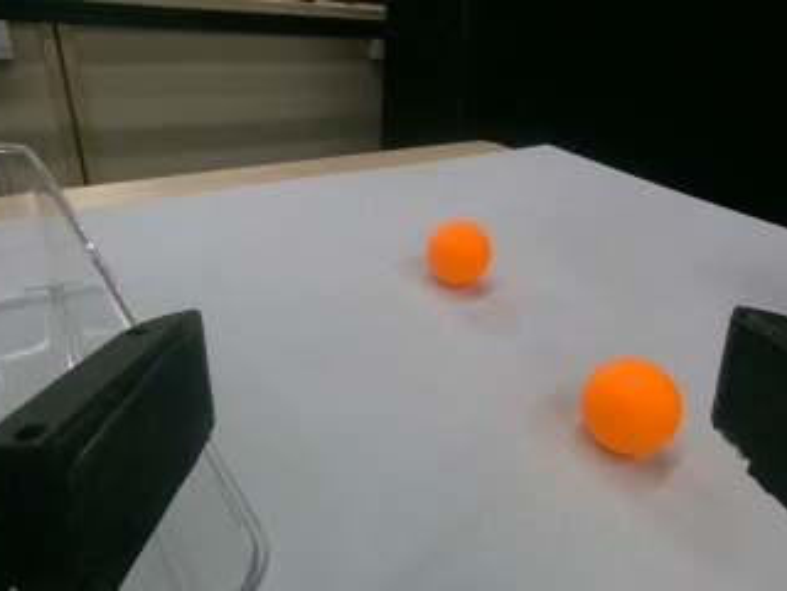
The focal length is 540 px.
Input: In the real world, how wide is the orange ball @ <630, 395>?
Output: Roughly 3.8 cm
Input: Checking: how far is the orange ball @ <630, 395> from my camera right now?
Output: Roughly 20.9 cm
